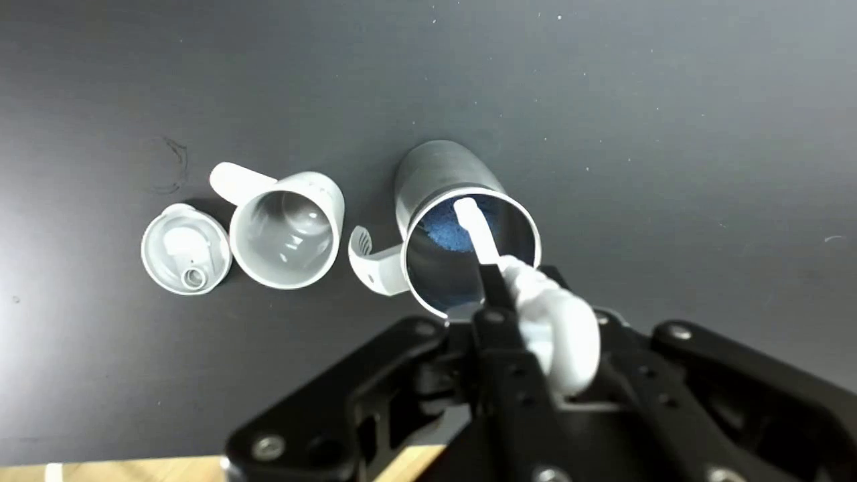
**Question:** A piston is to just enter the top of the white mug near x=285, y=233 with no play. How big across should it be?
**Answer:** 77 millimetres.

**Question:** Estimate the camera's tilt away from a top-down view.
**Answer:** 17 deg.

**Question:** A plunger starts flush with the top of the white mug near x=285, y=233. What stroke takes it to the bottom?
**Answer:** 123 millimetres.

